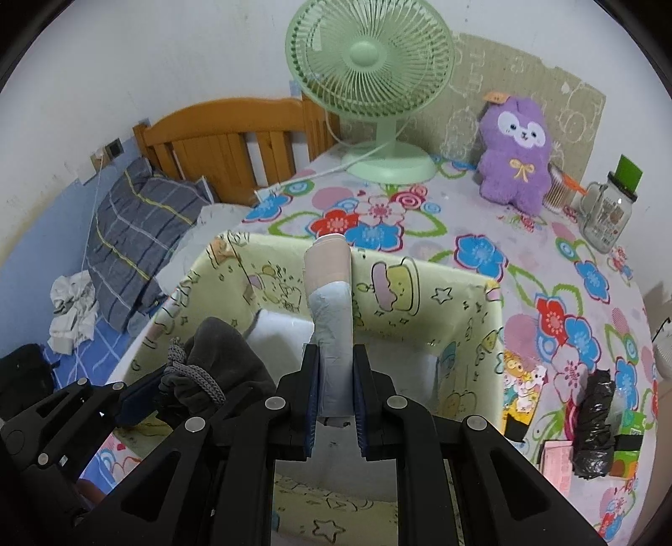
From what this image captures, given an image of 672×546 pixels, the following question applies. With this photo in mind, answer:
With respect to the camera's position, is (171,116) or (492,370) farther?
(171,116)

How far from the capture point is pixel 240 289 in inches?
7.99

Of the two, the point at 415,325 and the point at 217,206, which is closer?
the point at 415,325

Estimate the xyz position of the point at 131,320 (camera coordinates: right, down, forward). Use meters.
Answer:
(-0.610, 0.099, 0.602)

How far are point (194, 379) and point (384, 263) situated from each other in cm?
12.2

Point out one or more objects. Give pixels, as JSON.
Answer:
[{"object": "flowered cloth", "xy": [567, 315]}, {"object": "black plastic roll", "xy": [596, 424]}]

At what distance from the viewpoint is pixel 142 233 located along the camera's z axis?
65.6 cm

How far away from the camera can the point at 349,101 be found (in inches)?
11.03

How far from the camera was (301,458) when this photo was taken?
0.07 metres

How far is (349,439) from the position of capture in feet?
0.56

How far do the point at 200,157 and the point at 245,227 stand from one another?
654 mm

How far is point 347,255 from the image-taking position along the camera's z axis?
13.9 centimetres

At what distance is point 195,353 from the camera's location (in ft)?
0.38

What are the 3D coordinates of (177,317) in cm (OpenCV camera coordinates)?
(-10.4, 2.0, 14.8)

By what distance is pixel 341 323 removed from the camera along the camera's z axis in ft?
0.39

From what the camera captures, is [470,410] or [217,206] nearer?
[470,410]

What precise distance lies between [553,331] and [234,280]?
13.15 inches

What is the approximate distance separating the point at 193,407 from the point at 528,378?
24.3cm
